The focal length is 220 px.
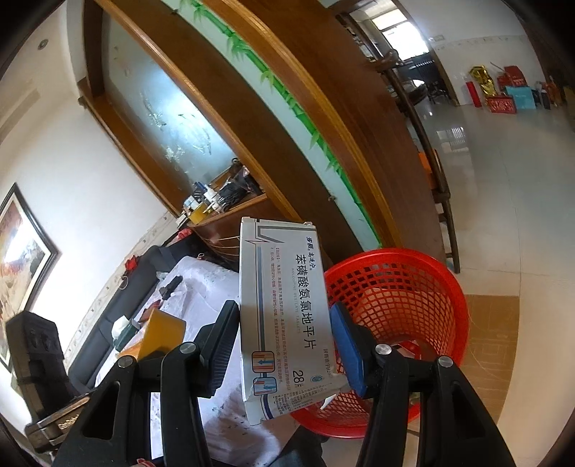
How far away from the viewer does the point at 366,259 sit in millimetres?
266

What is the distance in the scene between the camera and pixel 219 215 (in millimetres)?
776

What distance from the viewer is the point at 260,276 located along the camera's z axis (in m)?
0.134

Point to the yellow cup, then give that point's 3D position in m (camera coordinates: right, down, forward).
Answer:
(158, 338), at (-0.104, 0.074, 0.152)

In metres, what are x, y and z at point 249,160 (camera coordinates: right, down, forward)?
(-0.079, -0.208, 0.487)

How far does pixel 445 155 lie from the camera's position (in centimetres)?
159.7

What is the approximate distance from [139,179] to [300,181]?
1.875 meters

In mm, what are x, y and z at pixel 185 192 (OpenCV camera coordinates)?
(-719, -415, 1478)

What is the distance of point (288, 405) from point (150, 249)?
2014mm

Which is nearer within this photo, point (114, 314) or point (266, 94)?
point (266, 94)

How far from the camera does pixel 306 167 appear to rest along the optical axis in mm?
574

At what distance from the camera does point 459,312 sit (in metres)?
0.141

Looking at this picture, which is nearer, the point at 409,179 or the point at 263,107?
the point at 409,179

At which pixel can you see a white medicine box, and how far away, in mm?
[284,316], 127 mm

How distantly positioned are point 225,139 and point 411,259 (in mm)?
469

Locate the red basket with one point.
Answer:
(403, 298)

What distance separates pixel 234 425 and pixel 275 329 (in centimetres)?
28.6

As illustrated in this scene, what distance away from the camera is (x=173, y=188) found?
1.450 meters

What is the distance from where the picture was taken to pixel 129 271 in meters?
1.619

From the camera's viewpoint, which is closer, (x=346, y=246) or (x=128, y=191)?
(x=346, y=246)
